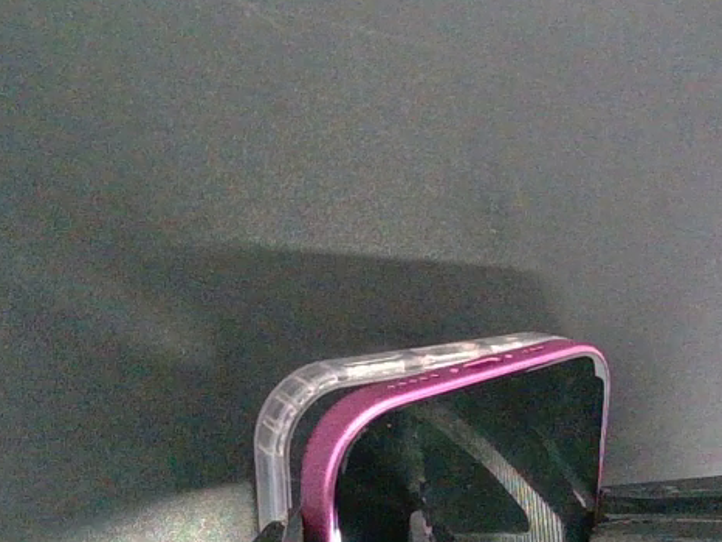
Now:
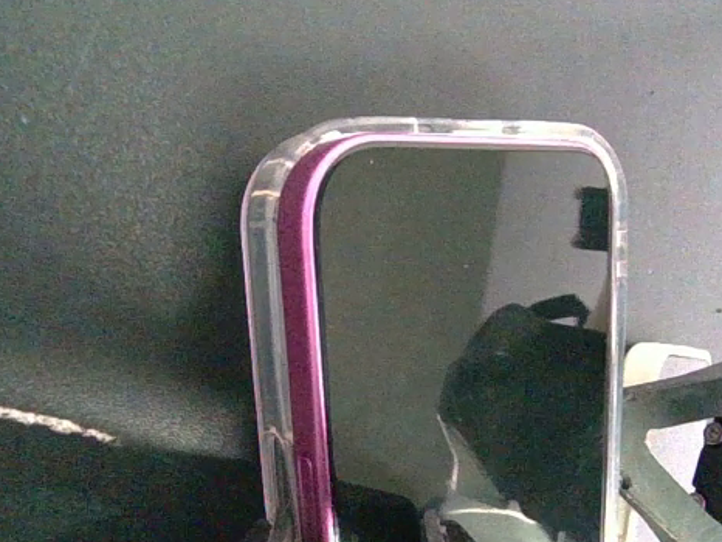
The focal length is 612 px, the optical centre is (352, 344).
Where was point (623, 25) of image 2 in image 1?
[658, 185]
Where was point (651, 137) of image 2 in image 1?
out of view
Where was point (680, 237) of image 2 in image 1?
out of view
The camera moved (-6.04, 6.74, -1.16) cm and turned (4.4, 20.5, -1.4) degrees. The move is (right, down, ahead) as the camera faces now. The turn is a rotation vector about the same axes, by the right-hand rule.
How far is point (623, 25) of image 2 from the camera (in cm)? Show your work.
Same point in image 1: (658, 185)
Lens distortion: small
Corrected for the turn = (658, 185) rotated by (-4.4, -20.5, 1.4) degrees = (417, 252)
Parallax in y = 252 − 25 = 227 px
Pixels from centre = 252 − 344 = -92 px
Depth = (focal length × move down − pixels from centre × move ahead) ÷ parallax = (612 × 6.74 − (-92) × (-1.16)) ÷ 227 = (4124.88 − 106.72) ÷ 227 = 4018.16 ÷ 227 = 17.7 cm
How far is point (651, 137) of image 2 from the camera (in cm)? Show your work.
Same point in image 1: out of view, so can't triangulate
Depth by eye ≈ 19.8 cm
